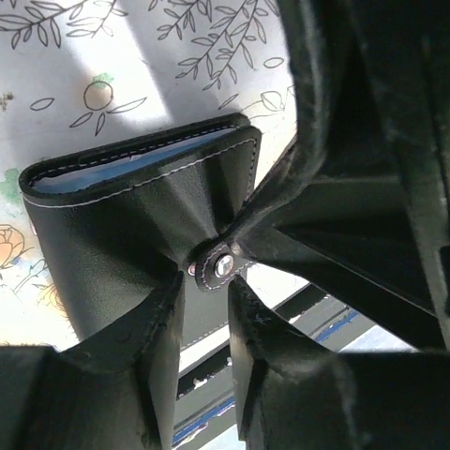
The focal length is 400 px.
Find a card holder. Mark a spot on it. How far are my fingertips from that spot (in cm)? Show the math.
Where the fingertips would meet: pixel (204, 280), depth: about 14.9 cm
Card holder: pixel (132, 201), depth: about 11.4 cm
Forward = object depth - fingertip depth = 11.4 - 14.9 = -3.5 cm
Right of the fingertips: about -2.0 cm
Down from the fingertips: about -2.7 cm
Distance = sqrt(forward^2 + right^2 + down^2) = sqrt((-3.5)^2 + (-2.0)^2 + (-2.7)^2) = 4.9 cm
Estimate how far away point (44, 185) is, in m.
0.110
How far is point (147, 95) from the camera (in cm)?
11.5
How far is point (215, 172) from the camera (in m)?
0.126
